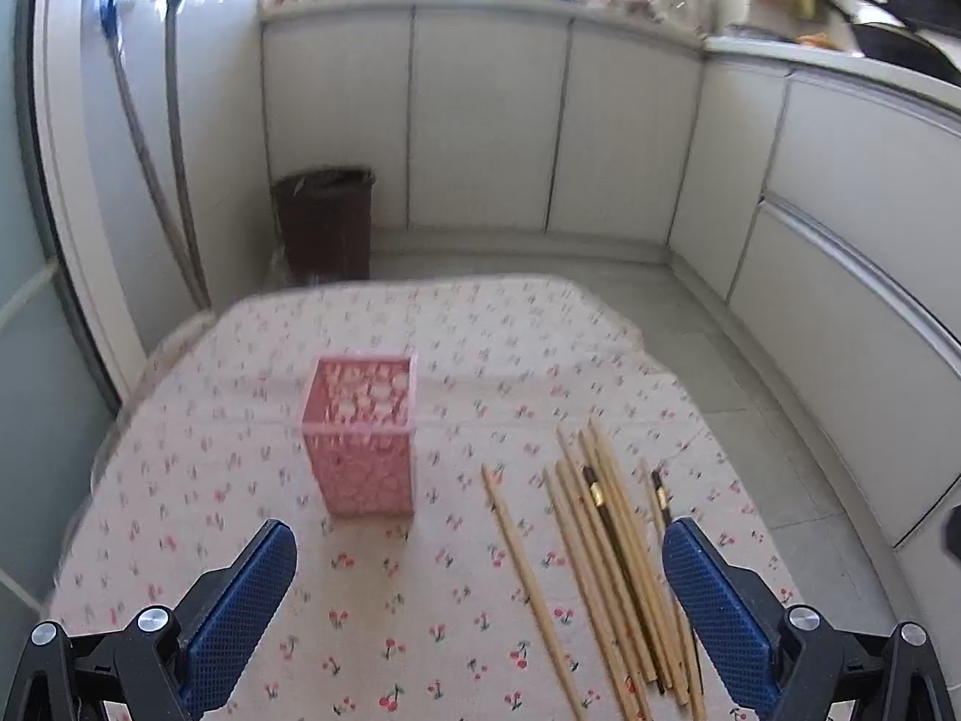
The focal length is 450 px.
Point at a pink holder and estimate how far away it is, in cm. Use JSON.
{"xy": [359, 453], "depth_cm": 28.3}
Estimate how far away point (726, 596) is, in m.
0.08
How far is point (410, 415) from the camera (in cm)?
27.8
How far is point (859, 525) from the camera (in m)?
0.61
